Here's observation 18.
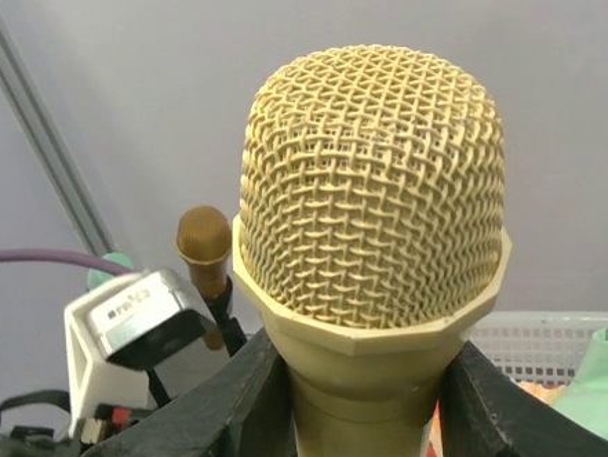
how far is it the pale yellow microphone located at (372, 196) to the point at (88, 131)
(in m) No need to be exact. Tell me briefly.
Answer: My estimate is 0.86 metres.
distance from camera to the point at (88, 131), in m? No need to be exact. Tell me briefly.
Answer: Around 0.87 metres.
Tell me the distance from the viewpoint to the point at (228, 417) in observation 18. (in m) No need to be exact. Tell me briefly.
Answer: Maybe 0.09 metres.
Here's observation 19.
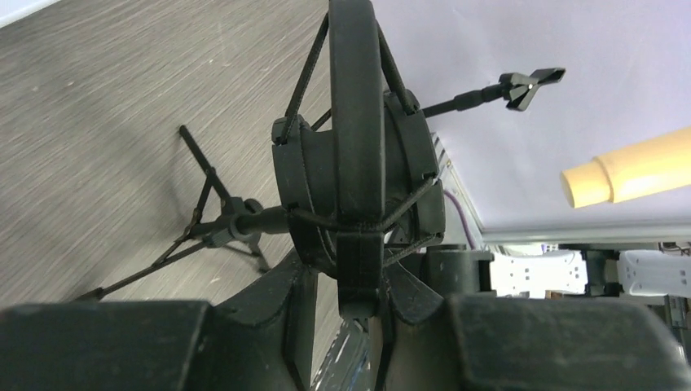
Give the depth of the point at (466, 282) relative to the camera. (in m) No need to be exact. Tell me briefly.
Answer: The depth is 0.42 metres.
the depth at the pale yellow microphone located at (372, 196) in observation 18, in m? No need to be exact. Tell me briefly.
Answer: Maybe 0.08 metres.
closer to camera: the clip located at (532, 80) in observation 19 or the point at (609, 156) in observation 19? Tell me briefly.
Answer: Should be the point at (609, 156) in observation 19.
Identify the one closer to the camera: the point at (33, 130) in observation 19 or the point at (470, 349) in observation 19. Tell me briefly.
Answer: It looks like the point at (470, 349) in observation 19 is nearer.
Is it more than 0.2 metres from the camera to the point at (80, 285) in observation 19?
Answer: Yes
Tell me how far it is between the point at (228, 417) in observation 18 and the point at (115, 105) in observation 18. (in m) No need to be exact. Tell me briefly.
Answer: About 0.79 metres, straight-line.
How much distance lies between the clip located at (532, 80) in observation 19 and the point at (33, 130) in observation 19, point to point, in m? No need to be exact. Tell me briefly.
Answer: It comes to 0.51 metres.
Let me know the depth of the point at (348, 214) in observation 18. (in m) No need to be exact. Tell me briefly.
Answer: Depth: 0.08 metres.
